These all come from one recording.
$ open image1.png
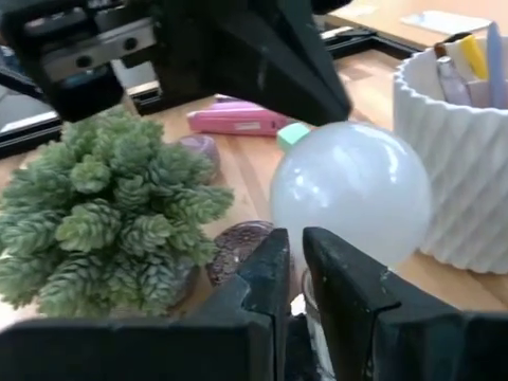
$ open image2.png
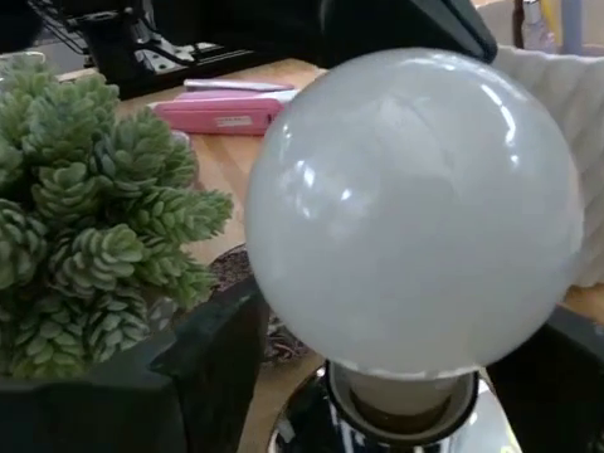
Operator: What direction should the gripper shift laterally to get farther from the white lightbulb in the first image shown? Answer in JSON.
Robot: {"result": "left"}
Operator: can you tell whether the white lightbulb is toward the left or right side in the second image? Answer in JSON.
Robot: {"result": "right"}
